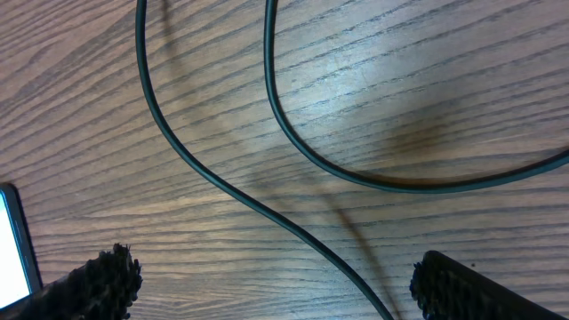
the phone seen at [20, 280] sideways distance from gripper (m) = left by 0.21
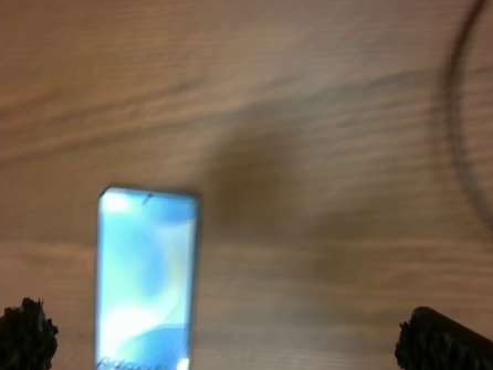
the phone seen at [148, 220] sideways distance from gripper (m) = left by 0.06
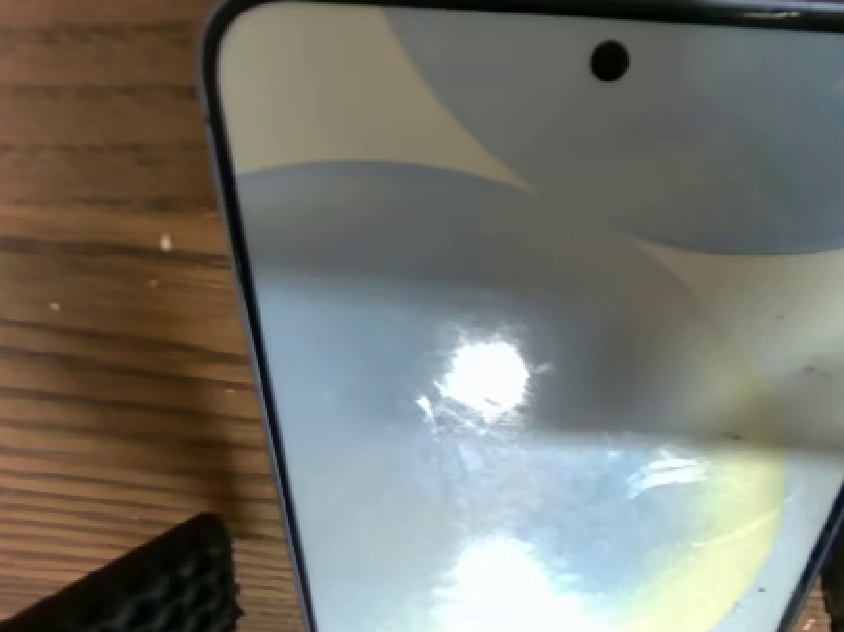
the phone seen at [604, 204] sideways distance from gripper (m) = right by 0.01
